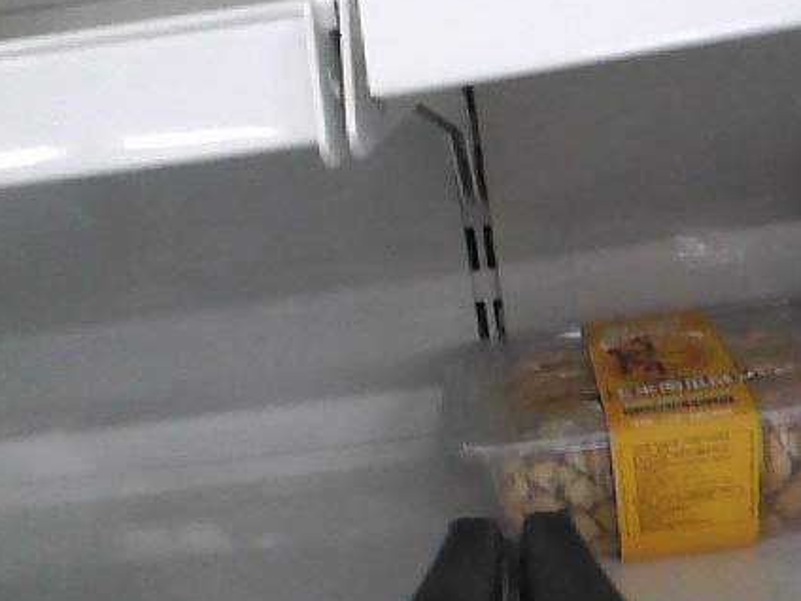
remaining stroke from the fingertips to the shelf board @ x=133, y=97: 4.9 inches
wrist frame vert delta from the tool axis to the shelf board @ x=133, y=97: 1.9 inches up
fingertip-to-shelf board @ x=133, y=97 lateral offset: 3.3 inches left
